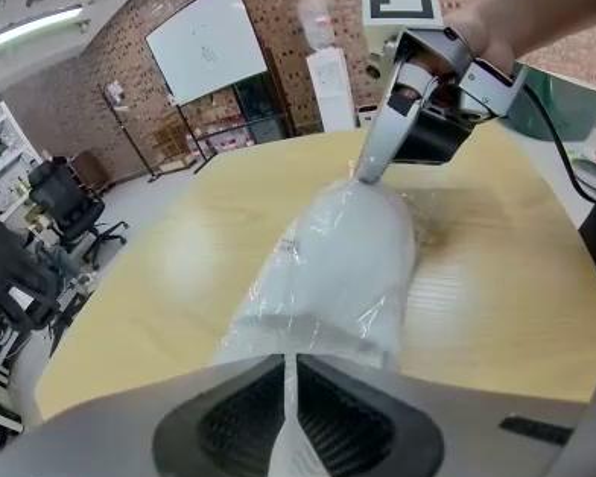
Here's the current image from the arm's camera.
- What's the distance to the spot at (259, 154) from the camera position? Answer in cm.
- Approx. 45.2 cm
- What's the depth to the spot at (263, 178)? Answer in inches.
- Approx. 14.5 in
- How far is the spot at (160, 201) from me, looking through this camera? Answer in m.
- Approx. 2.470 m
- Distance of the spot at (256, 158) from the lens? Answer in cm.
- Approx. 43.9 cm
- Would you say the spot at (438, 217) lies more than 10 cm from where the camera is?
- Yes
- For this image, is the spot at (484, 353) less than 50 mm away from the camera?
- No
